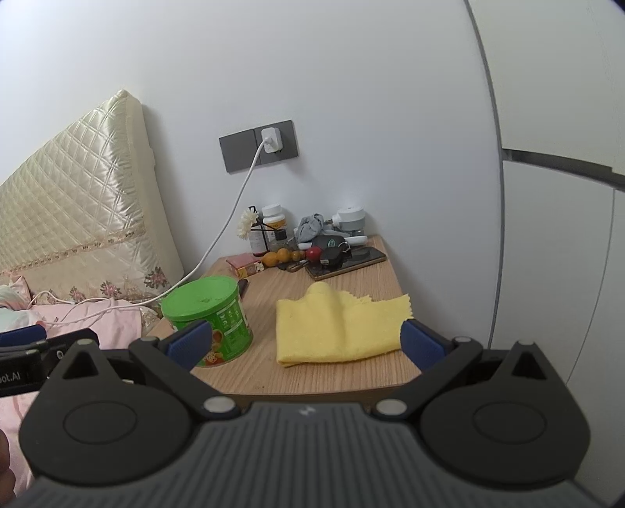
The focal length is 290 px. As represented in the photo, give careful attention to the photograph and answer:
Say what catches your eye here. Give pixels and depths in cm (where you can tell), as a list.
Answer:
- can [207,317]
- cloth [336,328]: 30.3 cm
- table [274,285]: 47.7 cm

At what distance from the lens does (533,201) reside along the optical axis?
41.3cm

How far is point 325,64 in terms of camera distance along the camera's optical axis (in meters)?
0.50

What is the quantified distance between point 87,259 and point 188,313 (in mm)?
507

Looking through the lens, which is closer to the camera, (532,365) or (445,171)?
(532,365)

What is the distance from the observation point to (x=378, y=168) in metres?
0.56

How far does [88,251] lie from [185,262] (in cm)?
25.8

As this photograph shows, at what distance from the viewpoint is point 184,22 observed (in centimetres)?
47.7

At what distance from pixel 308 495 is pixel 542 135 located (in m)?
0.55

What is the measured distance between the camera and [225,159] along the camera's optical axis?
588mm

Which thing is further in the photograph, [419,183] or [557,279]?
[419,183]

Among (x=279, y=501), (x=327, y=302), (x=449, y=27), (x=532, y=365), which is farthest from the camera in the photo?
(x=449, y=27)

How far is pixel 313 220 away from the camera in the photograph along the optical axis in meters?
0.56

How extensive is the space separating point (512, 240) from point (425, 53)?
430 millimetres

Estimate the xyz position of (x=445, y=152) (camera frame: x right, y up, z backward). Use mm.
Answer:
(284, 203, -524)

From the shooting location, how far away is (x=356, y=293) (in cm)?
39.8

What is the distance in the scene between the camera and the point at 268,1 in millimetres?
450

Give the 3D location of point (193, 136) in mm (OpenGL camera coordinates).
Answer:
(-248, 256, -582)
